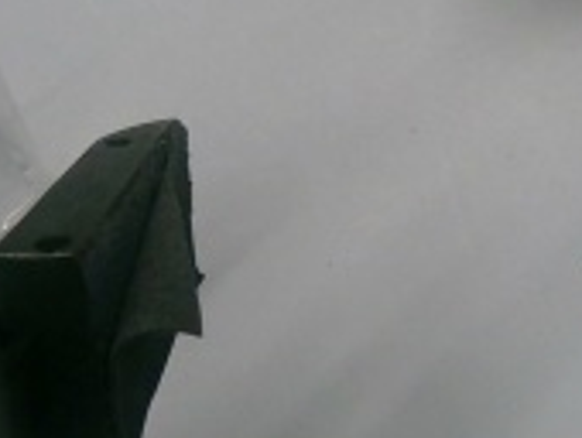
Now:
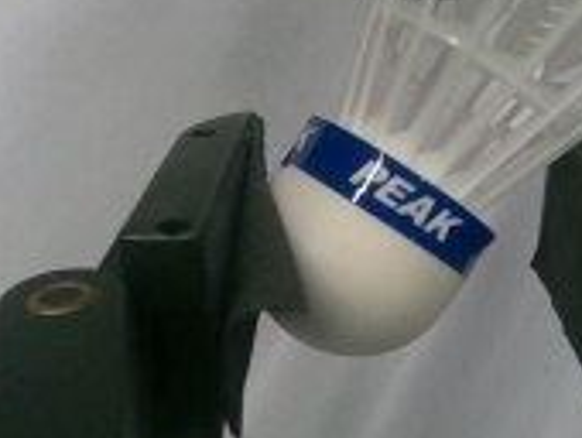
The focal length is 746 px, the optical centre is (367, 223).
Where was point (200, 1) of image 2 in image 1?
out of view
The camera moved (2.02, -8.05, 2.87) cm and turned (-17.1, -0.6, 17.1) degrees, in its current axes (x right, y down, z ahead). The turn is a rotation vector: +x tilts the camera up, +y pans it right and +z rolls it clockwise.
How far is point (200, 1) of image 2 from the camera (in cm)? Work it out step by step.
Same point in image 1: out of view, so can't triangulate
Depth by eye ≈ 16.2 cm
